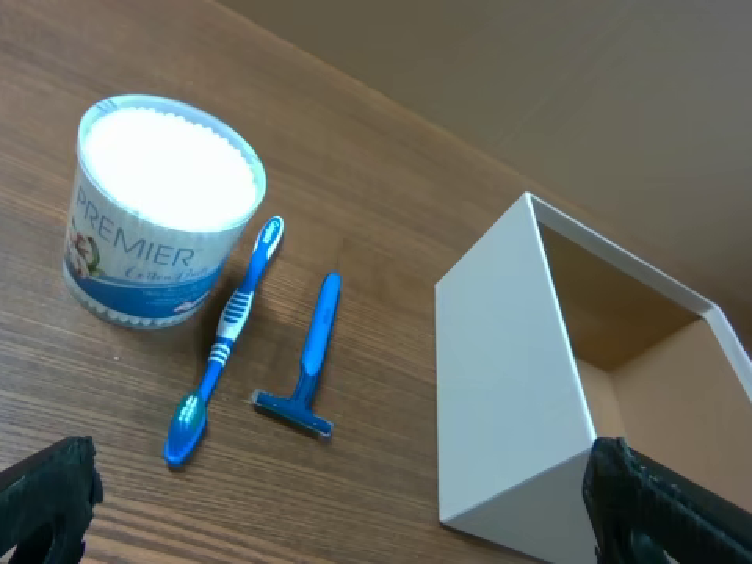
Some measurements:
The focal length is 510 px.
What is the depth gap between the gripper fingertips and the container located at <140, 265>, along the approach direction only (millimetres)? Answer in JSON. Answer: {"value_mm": 127}
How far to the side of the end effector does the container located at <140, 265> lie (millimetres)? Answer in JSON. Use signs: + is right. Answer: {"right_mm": -87}
